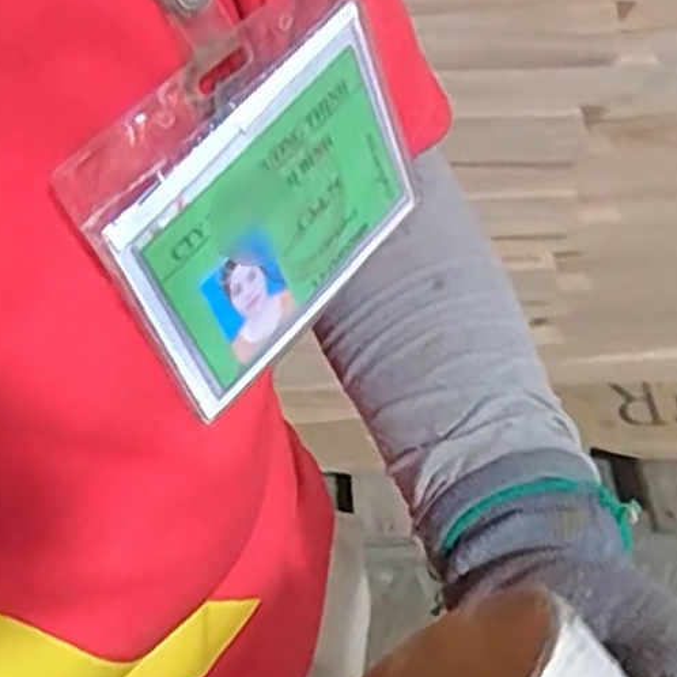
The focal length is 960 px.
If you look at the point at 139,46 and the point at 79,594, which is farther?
the point at 79,594

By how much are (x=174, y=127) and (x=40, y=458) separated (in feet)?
0.267

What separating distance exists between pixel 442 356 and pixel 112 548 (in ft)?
0.453

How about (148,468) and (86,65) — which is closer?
(86,65)

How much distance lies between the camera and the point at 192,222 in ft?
0.746

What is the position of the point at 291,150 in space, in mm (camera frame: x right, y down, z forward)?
(-12, -48, 247)

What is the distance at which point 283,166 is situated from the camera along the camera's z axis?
246mm

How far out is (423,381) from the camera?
32.7 centimetres

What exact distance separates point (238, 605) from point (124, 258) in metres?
0.189

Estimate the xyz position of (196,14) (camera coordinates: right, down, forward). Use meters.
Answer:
(-0.032, -0.072, 0.215)

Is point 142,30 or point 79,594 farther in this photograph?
point 79,594

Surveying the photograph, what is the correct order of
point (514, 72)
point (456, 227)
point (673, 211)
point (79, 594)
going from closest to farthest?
point (79, 594) < point (456, 227) < point (514, 72) < point (673, 211)

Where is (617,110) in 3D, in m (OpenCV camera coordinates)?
(0.280, -0.228, 0.983)

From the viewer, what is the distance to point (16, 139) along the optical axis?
0.196 m

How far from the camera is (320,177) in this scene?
10.12 inches

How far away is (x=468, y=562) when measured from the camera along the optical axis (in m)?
0.286

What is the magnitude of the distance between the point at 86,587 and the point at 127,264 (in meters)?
0.081

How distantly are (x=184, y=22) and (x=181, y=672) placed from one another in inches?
8.74

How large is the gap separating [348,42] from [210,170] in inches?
2.18

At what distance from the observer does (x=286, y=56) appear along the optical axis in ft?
0.776

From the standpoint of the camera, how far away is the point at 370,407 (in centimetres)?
34.9

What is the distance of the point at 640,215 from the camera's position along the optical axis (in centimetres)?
117.1

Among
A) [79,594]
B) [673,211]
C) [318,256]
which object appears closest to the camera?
[79,594]
